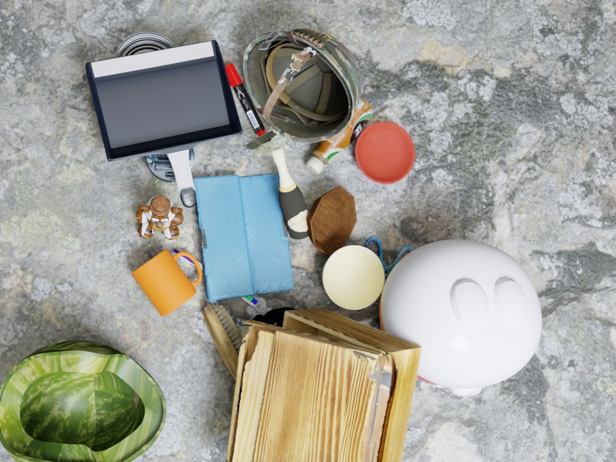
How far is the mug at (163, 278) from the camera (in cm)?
106.4
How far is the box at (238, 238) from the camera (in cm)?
110.2
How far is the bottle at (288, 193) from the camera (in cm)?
107.2
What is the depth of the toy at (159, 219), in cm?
104.8
